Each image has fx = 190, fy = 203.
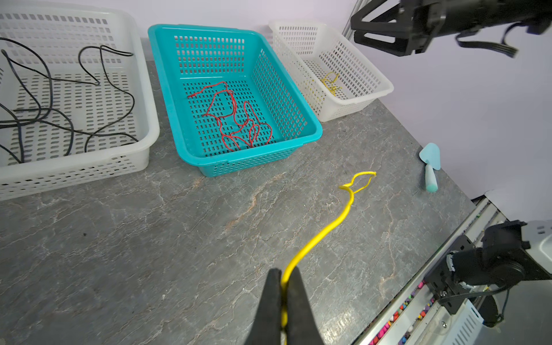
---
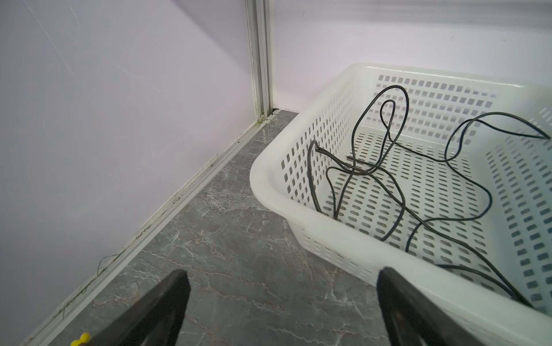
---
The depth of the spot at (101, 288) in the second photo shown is 7.6 inches.
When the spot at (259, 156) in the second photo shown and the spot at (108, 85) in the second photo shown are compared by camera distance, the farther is the spot at (108, 85) in the second photo shown.
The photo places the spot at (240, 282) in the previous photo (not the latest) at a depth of 12.1 inches.
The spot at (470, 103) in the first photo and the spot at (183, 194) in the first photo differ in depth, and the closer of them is the spot at (183, 194) in the first photo.
